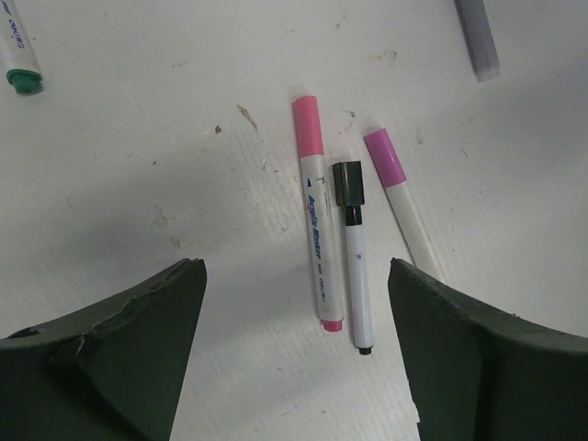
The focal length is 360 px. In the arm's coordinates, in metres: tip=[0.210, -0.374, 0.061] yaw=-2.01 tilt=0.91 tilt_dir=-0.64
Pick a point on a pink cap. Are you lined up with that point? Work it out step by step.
Pink cap: at (380, 147)
Going straight down, the gripper lands at: (275, 259)
Offset right in the picture: about 0.054 m
Offset up in the picture: about 0.060 m
Picture right, in the arm's axes = (cos(yaw), sin(yaw)) = (cos(-2.01), sin(-2.01)) = (-0.425, -0.905)
Picture up, in the arm's axes = (-sin(yaw), cos(yaw)) = (0.905, -0.425)
Move = offset right * picture right + offset up * picture up = 0.054 * (-0.425, -0.905) + 0.060 * (0.905, -0.425) = (0.031, -0.074) m
Target = tip + move = (0.210, -0.374) + (0.031, -0.074) = (0.241, -0.448) m
Length of the move = sqrt(0.031^2 + (-0.074)^2) = 0.080 m
Lined up (within 0.02 m)? 0.080 >= 0.02, so no
